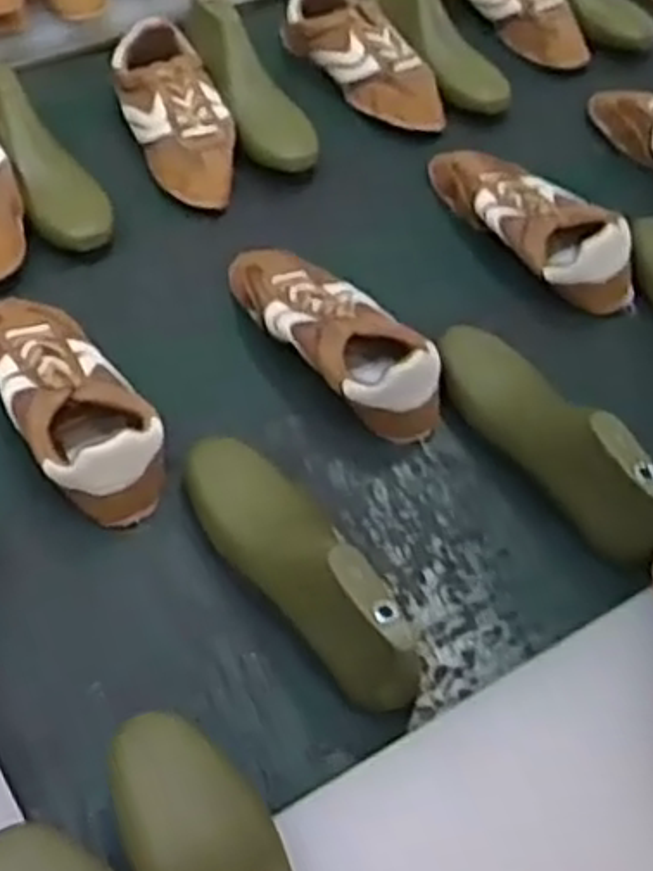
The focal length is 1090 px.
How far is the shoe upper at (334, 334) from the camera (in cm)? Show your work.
Edge pixels: (244, 251), (434, 431)
Real size ≈ 23.3 cm
Size in pixels = √((434 - 244)² + (431 - 251)²) = 262 px
Distance from the camera = focal length · real size / size in pixels = 1090 · 23.3 / 262 = 96.9 cm
